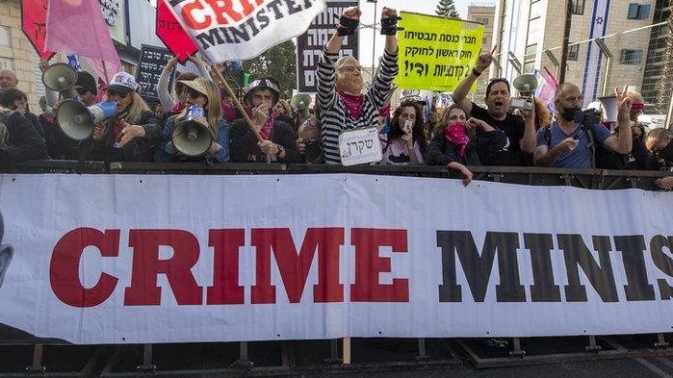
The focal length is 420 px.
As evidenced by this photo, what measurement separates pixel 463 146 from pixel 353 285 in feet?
4.56

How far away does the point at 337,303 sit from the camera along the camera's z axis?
3.07m

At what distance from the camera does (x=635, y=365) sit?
326 cm

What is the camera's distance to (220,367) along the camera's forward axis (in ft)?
9.74

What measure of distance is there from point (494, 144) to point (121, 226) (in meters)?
2.93

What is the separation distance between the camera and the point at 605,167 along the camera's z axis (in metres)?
3.77

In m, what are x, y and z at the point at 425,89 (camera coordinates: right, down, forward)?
(1.49, -1.68, 7.08)

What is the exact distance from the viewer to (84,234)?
2.88 m

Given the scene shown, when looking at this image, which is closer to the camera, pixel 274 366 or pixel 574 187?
pixel 274 366

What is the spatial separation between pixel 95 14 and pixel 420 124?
3238 mm

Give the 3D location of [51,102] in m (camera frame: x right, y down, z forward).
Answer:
(-3.32, -1.01, 4.77)

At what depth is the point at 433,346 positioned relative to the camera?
3389 mm

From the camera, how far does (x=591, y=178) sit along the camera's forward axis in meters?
3.58

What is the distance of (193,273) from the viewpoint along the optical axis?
9.67 feet

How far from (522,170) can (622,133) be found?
95 centimetres

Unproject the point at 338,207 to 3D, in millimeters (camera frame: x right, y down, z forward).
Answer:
(11, 130, 3100)

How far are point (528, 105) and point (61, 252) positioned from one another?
369 cm

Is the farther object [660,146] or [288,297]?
[660,146]

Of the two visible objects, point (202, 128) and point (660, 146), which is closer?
point (202, 128)

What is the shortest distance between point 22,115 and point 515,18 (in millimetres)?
34437

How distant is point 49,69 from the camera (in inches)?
145
